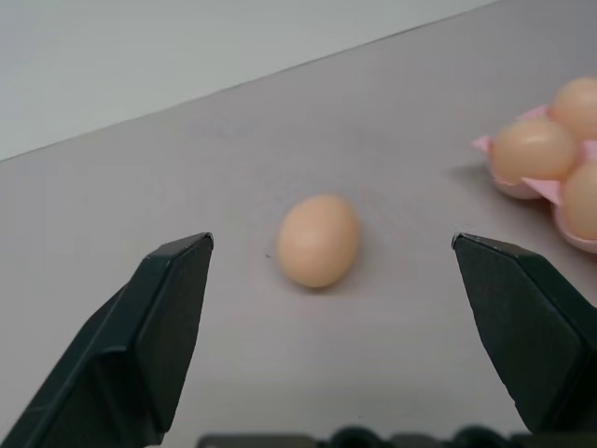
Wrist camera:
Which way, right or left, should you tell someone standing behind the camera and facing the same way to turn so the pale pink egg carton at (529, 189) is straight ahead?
right

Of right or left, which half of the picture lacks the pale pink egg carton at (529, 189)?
left

